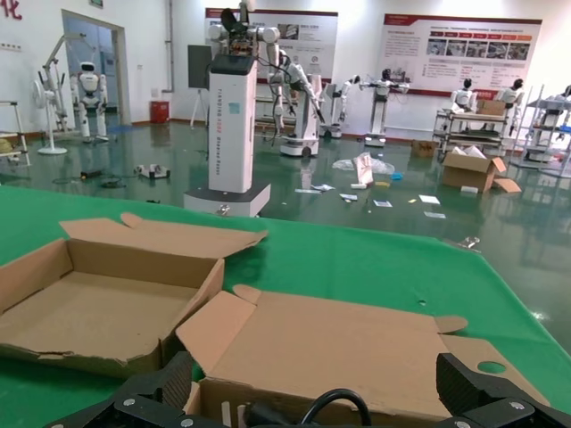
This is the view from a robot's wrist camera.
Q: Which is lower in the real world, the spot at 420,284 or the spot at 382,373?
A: The spot at 420,284 is lower.
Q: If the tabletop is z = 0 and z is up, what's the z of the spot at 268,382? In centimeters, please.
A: Its height is 5.3 centimeters.
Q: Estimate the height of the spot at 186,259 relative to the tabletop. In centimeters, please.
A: Its height is 4.3 centimeters.
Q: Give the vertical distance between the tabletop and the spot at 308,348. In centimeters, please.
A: Its height is 3.4 centimeters.
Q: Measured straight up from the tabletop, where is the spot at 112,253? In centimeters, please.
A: Its height is 3.7 centimeters.
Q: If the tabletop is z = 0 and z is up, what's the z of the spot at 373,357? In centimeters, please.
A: Its height is 3.2 centimeters.
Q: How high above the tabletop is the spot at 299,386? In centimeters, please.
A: It's 5.2 centimeters up.
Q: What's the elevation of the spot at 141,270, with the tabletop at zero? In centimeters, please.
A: Its height is 1.5 centimeters.
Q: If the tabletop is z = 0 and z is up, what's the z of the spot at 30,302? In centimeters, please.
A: Its height is 0.0 centimeters.
